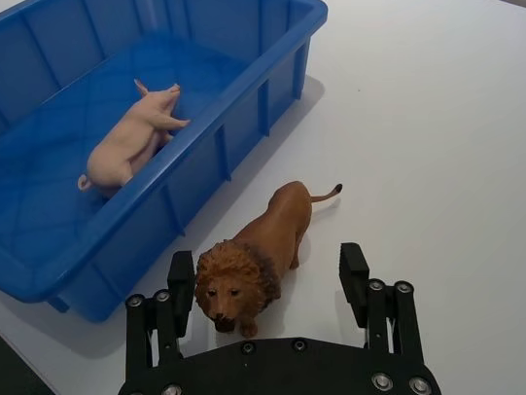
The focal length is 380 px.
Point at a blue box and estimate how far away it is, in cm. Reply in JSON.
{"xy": [228, 144], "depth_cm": 22.8}
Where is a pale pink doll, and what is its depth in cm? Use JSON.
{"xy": [133, 137], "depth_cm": 23.4}
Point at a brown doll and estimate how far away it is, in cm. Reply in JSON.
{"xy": [263, 243], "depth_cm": 16.5}
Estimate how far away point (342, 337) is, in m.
0.192
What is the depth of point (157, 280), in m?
0.208
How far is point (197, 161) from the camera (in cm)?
20.2
